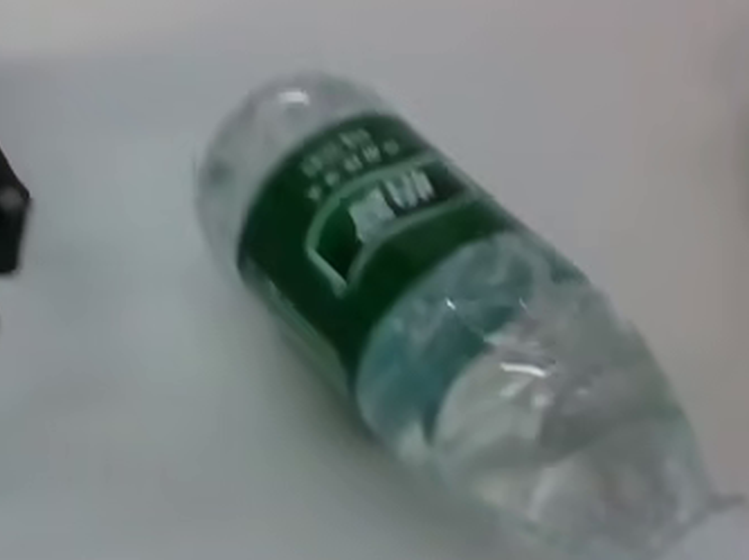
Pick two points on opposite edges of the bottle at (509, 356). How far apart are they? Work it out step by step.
Physical size ≈ 5.8 cm
Opposite edges: (404, 462), (585, 281)
Apparent size = sqrt((585 - 404)^2 + (462 - 281)^2) = 256 px
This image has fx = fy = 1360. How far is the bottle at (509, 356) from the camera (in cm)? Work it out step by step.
Depth = focal length * physical size / apparent size = 1360 * 5.8 / 256 = 30.8 cm
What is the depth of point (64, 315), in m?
0.39
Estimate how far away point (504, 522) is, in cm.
30.9
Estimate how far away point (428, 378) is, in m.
0.30
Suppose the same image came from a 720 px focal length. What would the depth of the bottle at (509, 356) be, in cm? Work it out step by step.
Depth = focal length * physical size / apparent size = 720 * 5.8 / 256 = 16.3 cm
